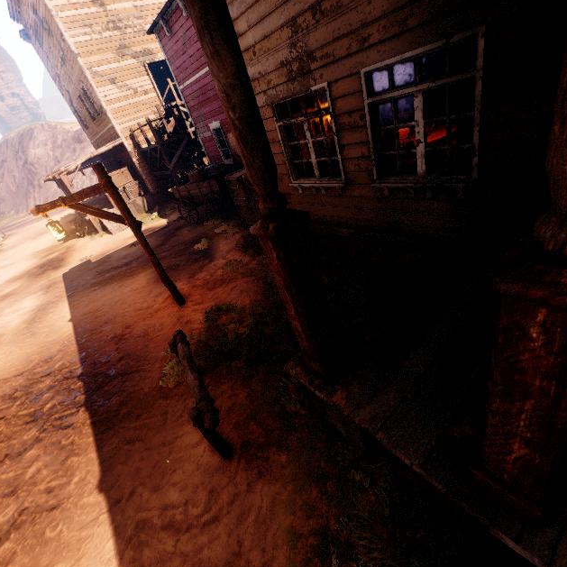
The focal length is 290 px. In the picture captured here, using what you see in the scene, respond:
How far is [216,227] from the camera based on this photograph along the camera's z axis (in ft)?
37.4

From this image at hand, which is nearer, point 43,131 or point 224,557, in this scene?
point 224,557

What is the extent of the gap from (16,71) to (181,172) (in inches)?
3544

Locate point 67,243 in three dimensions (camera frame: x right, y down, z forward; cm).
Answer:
(-1337, -246, 1782)

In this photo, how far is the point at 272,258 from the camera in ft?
7.55

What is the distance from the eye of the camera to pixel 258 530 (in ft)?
9.39

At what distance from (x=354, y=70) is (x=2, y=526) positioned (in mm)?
7506

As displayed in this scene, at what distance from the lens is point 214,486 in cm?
335

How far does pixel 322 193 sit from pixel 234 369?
357 centimetres

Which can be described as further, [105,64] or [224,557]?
[105,64]

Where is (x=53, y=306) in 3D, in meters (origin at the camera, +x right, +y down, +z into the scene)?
(-7.78, 0.75, 9.76)

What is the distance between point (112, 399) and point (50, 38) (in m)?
22.0

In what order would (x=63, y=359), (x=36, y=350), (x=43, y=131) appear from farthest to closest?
1. (x=43, y=131)
2. (x=36, y=350)
3. (x=63, y=359)

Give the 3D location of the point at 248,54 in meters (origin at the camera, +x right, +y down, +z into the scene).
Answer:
(-0.61, -3.98, 5.01)

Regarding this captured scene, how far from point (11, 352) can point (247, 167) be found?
9.59 meters

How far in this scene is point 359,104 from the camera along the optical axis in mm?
4001

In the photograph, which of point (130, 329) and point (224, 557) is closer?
point (224, 557)

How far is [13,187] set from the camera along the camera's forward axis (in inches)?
2275

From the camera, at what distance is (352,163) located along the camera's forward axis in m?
4.65

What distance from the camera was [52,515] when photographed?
365 centimetres

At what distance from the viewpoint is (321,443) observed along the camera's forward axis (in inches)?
133

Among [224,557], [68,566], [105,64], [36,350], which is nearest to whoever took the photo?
[224,557]

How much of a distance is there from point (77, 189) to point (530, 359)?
2509 inches
